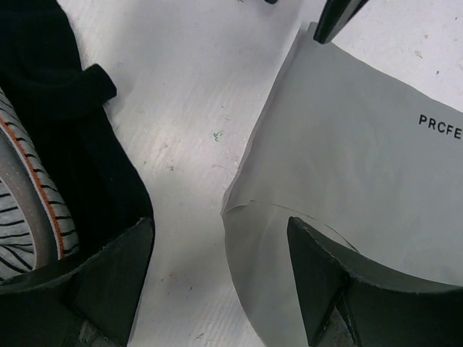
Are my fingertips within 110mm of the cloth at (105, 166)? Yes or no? yes
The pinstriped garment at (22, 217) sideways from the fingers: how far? left: 71mm
